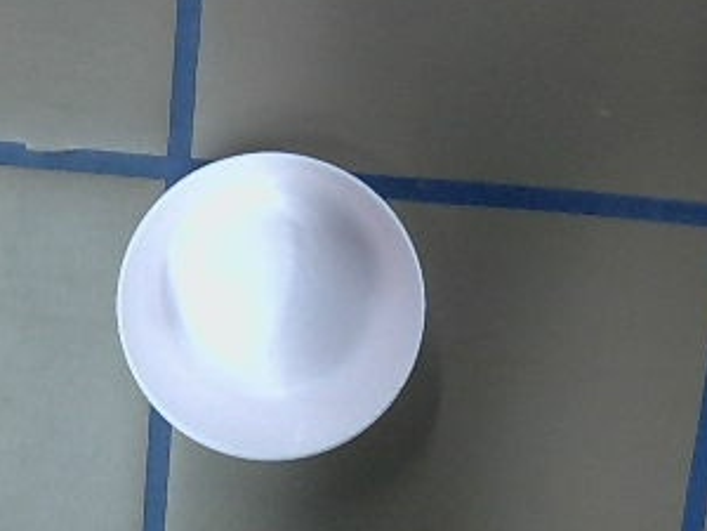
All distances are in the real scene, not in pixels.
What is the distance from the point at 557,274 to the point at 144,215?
0.583ft

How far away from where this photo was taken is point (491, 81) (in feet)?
1.510

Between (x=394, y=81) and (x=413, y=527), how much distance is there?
0.643 ft

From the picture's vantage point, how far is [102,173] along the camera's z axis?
1.500 feet

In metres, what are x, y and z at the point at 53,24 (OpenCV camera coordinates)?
(-0.123, -0.099, 0.447)

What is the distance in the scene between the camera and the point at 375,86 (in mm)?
458

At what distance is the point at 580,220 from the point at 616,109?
0.048 metres

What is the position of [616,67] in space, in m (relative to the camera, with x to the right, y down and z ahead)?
(0.108, -0.081, 0.462)

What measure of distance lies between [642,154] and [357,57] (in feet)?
0.414

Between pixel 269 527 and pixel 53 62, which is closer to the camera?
pixel 53 62

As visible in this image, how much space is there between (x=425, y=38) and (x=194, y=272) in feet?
0.447

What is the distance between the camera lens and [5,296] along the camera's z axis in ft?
1.519

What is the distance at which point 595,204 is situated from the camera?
470mm

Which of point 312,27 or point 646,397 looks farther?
point 646,397

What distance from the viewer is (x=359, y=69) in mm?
456

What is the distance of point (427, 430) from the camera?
482 millimetres

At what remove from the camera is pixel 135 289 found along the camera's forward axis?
0.436 meters

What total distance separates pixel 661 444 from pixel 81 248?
0.877 ft

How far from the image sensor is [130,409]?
47.4 centimetres

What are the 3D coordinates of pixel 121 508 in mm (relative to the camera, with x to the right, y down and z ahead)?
(-104, 109, 480)
